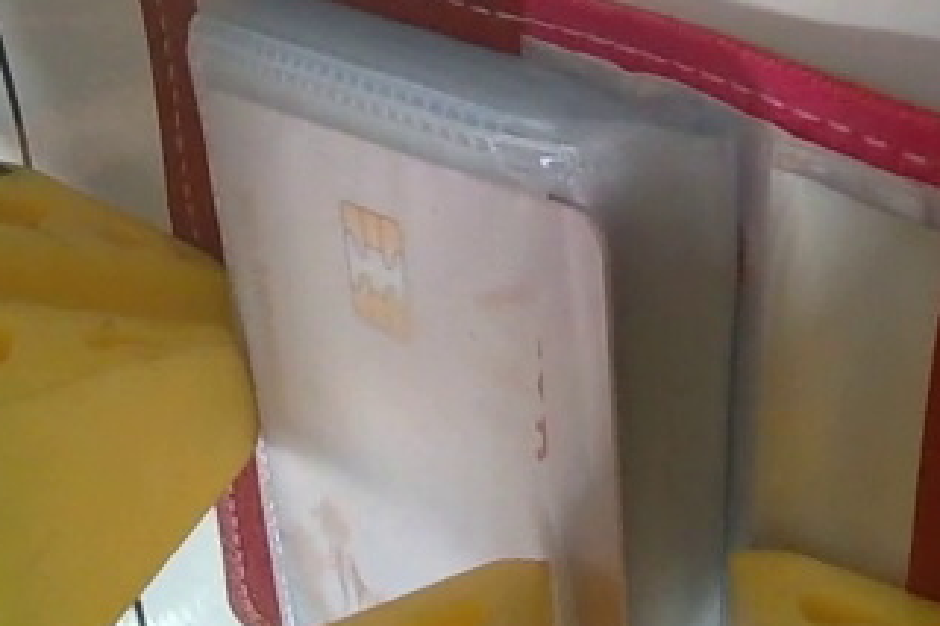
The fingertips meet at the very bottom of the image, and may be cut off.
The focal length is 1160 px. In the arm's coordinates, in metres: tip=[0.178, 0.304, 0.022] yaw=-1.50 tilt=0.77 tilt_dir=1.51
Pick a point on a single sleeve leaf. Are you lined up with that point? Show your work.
Single sleeve leaf: pixel (674, 324)
Spot straight below the gripper: (638, 617)
Offset right in the picture ≈ 0.002 m
Offset up in the picture ≈ 0.026 m
Picture right, in the arm's axes = (cos(yaw), sin(yaw)) = (cos(-1.50), sin(-1.50)) = (0.071, -0.997)
Picture up, in the arm's axes = (-sin(yaw), cos(yaw)) = (0.997, 0.071)
Move = offset right × picture right + offset up × picture up = 0.002 × (0.071, -0.997) + 0.026 × (0.997, 0.071) = (0.026, 0.000) m
Target = tip + move = (0.178, 0.304) + (0.026, 0.000) = (0.204, 0.304) m
Distance to move = √(0.026² + 0.000²) = 0.026 m
Lined up (within 0.02 m)? 0.026 ≥ 0.02, so no
